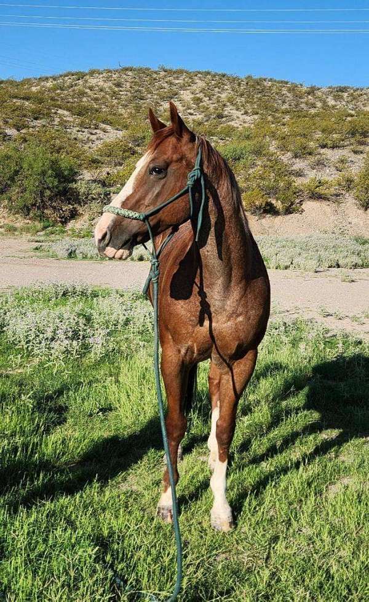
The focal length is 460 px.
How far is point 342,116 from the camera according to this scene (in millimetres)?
35250

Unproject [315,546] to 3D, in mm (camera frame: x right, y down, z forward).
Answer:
(713, 1335, 2523)

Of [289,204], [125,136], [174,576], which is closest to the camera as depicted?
[174,576]

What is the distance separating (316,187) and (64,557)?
23.6m

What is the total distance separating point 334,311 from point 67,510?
265 inches

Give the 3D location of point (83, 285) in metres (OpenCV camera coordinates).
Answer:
(-2.12, -0.32, 9.77)

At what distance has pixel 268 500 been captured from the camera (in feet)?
9.68

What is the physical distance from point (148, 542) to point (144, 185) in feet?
5.99

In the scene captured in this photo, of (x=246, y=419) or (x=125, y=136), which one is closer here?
(x=246, y=419)

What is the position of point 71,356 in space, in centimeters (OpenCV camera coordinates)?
(-135, 66, 555)

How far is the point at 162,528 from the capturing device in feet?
8.75

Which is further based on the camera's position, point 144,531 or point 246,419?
point 246,419

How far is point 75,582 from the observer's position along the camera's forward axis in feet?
6.63

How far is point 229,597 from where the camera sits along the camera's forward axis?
7.16 feet

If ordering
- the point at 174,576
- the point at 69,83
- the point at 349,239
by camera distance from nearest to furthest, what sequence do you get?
the point at 174,576 → the point at 349,239 → the point at 69,83

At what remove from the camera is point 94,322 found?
6.72 m

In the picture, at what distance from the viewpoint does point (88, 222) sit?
2228 centimetres

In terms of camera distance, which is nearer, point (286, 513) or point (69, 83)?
point (286, 513)

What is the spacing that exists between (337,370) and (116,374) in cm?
250

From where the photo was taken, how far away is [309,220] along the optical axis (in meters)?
22.1

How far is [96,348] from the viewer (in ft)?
18.7

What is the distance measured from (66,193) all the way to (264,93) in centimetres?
2921

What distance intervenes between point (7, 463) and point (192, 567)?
4.92 feet
